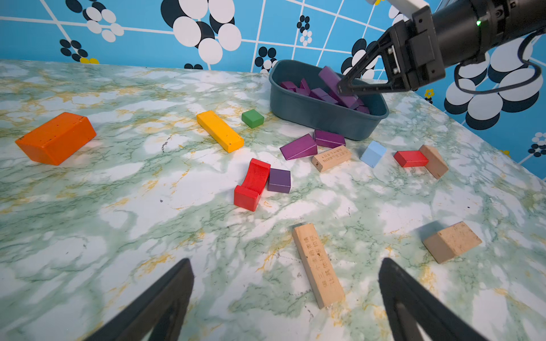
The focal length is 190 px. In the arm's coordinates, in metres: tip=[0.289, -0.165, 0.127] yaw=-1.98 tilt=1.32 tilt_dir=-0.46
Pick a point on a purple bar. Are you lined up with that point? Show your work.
Purple bar: pixel (329, 138)
Spot straight below the gripper: (255, 321)
Offset right in the image ≈ 0.113 m
Offset up in the image ≈ 0.260 m
Image right, in the arm's axes = (cos(yaw), sin(yaw)) = (cos(-1.98), sin(-1.98)) = (-0.398, -0.917)
Image up, in the arm's axes = (-sin(yaw), cos(yaw)) = (0.917, -0.398)
Move = offset right × image right + offset up × image up = 0.113 × (-0.398, -0.917) + 0.260 × (0.917, -0.398) = (0.193, -0.207) m
Goal = tip + move = (0.289, -0.165) + (0.193, -0.207) = (0.482, -0.372) m
Distance to move = √(0.193² + (-0.207)²) = 0.283 m
Lined up (within 0.02 m)? 0.283 ≥ 0.02, so no
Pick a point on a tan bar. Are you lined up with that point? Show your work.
Tan bar: pixel (317, 265)
Spot straight below the gripper: (255, 321)
Offset right in the image ≈ 0.060 m
Offset up in the image ≈ 0.043 m
Image right, in the arm's axes = (cos(yaw), sin(yaw)) = (cos(-1.98), sin(-1.98)) = (-0.398, -0.917)
Image up, in the arm's axes = (-sin(yaw), cos(yaw)) = (0.917, -0.398)
Move = offset right × image right + offset up × image up = 0.060 × (-0.398, -0.917) + 0.043 × (0.917, -0.398) = (0.016, -0.072) m
Goal = tip + move = (0.289, -0.165) + (0.016, -0.072) = (0.305, -0.237) m
Distance to move = √(0.016² + (-0.072)²) = 0.074 m
Lined up (within 0.02 m)? 0.074 ≥ 0.02, so no
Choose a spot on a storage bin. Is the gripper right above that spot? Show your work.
Storage bin: pixel (319, 118)
Spot straight below the gripper: (255, 321)
Offset right in the image ≈ 0.089 m
Offset up in the image ≈ 0.288 m
Image right, in the arm's axes = (cos(yaw), sin(yaw)) = (cos(-1.98), sin(-1.98)) = (-0.398, -0.917)
Image up, in the arm's axes = (-sin(yaw), cos(yaw)) = (0.917, -0.398)
Move = offset right × image right + offset up × image up = 0.089 × (-0.398, -0.917) + 0.288 × (0.917, -0.398) = (0.229, -0.196) m
Goal = tip + move = (0.289, -0.165) + (0.229, -0.196) = (0.518, -0.361) m
Distance to move = √(0.229² + (-0.196)²) = 0.301 m
Lined up (within 0.02 m)? 0.301 ≥ 0.02, so no
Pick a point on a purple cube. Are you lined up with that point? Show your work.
Purple cube: pixel (279, 181)
Spot straight below the gripper: (255, 321)
Offset right in the image ≈ 0.017 m
Offset up in the image ≈ 0.142 m
Image right, in the arm's axes = (cos(yaw), sin(yaw)) = (cos(-1.98), sin(-1.98)) = (-0.398, -0.917)
Image up, in the arm's axes = (-sin(yaw), cos(yaw)) = (0.917, -0.398)
Move = offset right × image right + offset up × image up = 0.017 × (-0.398, -0.917) + 0.142 × (0.917, -0.398) = (0.123, -0.072) m
Goal = tip + move = (0.289, -0.165) + (0.123, -0.072) = (0.412, -0.237) m
Distance to move = √(0.123² + (-0.072)²) = 0.143 m
Lined up (within 0.02 m)? 0.143 ≥ 0.02, so no
